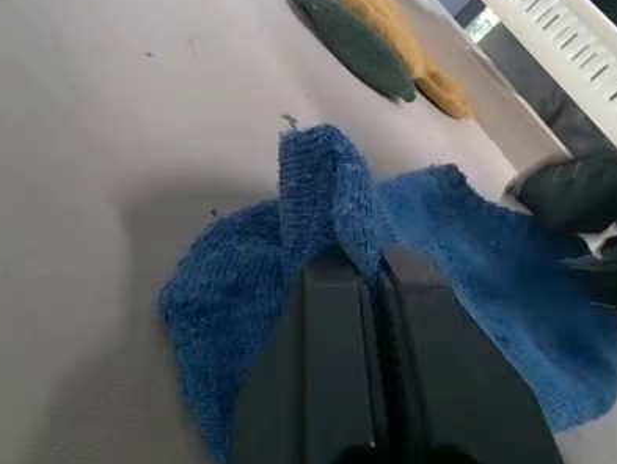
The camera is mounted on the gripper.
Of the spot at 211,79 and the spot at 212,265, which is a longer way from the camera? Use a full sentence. Out of the spot at 211,79 and the spot at 212,265, the one further from the camera is the spot at 211,79.
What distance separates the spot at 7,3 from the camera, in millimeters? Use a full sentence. The photo places the spot at 7,3 at a depth of 125 millimetres.
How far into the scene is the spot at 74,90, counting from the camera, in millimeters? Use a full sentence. Measured from the camera, the spot at 74,90 is 122 millimetres away.
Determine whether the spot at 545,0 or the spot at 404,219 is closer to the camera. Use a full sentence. For the spot at 545,0 versus the spot at 404,219, closer to the camera is the spot at 404,219.
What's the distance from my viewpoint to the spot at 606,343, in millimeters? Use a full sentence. The camera sees the spot at 606,343 at a depth of 191 millimetres.
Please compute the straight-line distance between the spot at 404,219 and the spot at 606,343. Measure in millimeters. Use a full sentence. A string stretched from the spot at 404,219 to the spot at 606,343 would measure 76 millimetres.
